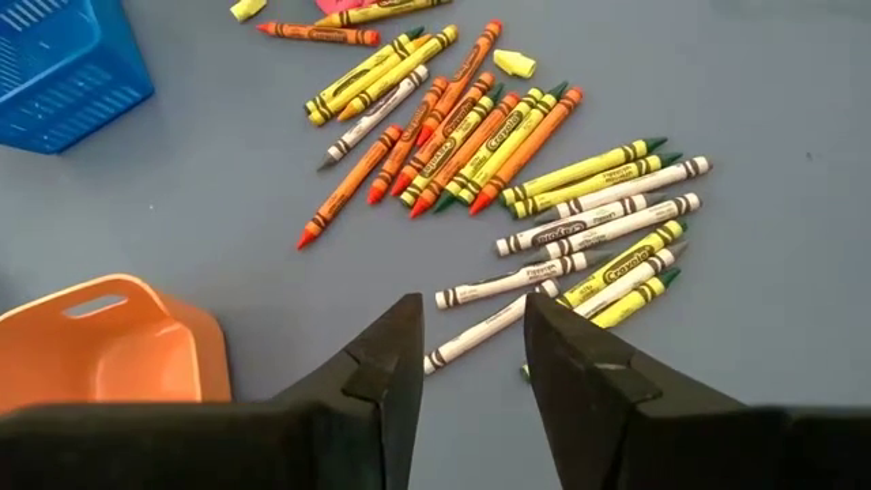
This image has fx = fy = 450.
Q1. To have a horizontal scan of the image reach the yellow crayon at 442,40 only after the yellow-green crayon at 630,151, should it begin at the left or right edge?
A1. Right

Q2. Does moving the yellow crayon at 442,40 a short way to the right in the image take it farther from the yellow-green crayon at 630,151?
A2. No

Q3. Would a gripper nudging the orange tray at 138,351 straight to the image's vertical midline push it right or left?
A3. Right

